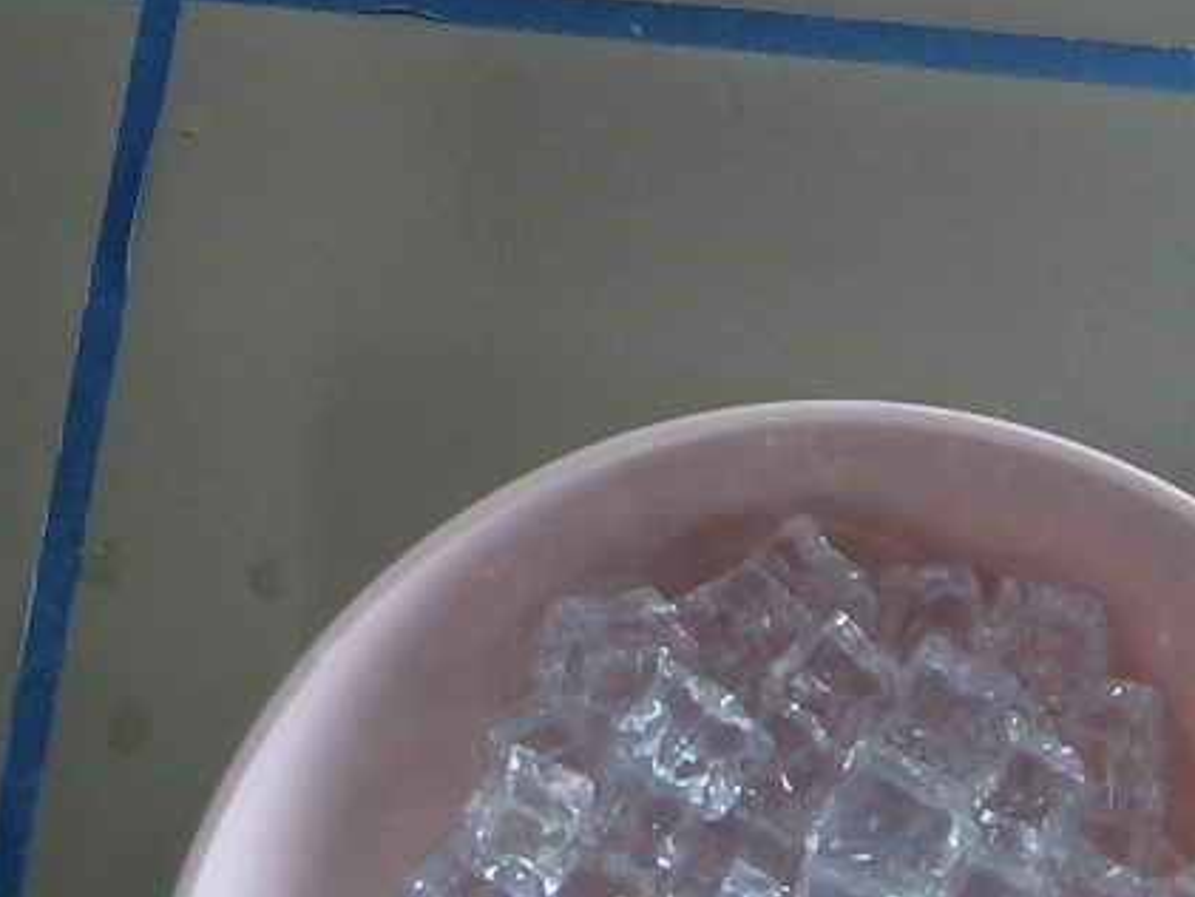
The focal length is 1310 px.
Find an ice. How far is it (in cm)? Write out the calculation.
Location: (921, 603)
Edge pixels: (878, 611), (980, 611)
Apparent size = 980 - 878 = 102 px
True size ≈ 1.9 cm
Distance from the camera = focal length × true size / apparent size = 1310 × 1.9 / 102 = 24.4 cm
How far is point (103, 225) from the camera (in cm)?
30.9
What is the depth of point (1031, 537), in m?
0.228
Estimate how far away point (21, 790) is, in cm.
29.3
